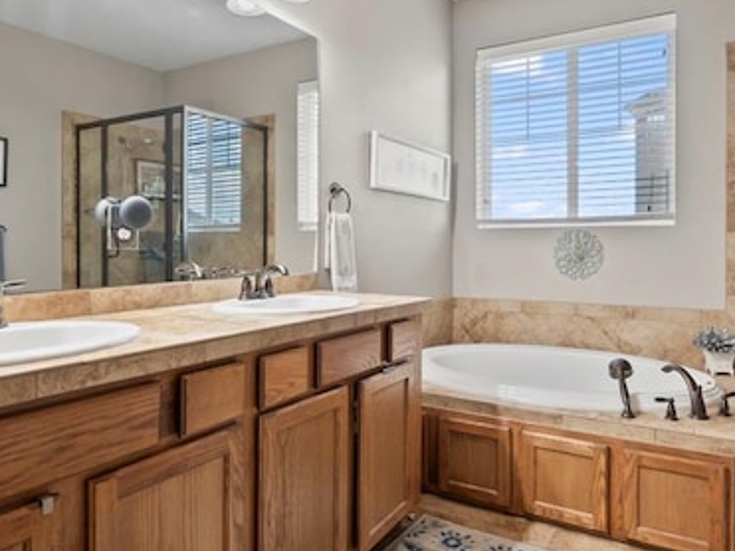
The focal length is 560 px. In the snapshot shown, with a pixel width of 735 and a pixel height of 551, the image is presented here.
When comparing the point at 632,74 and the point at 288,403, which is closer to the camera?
the point at 288,403

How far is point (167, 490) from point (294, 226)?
52.3 inches

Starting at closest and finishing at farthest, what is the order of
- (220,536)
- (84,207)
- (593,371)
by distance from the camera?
(220,536)
(84,207)
(593,371)

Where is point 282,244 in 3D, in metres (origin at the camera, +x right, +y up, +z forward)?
(-0.34, 0.13, 2.32)

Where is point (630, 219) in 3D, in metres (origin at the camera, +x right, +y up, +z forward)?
(1.47, 0.31, 2.99)

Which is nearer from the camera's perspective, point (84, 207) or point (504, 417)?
point (84, 207)

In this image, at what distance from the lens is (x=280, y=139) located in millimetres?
2267

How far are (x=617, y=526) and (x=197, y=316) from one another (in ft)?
5.62

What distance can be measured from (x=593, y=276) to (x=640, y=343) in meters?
0.45

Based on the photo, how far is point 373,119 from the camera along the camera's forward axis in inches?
110

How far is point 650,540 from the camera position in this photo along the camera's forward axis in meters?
2.00

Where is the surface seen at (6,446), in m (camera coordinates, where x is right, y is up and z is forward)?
(-0.57, -0.27, 0.94)

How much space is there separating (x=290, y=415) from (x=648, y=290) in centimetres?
228

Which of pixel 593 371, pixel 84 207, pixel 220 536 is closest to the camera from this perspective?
pixel 220 536

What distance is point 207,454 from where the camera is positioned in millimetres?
1286

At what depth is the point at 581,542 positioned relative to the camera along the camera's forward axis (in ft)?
6.89

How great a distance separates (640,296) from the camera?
297cm

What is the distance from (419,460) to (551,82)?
91.8 inches

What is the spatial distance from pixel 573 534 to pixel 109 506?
5.81ft

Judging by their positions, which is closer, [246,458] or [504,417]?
[246,458]

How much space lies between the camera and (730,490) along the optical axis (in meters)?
1.86

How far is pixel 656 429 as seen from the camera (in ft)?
6.55

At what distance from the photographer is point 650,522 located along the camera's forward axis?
2003mm
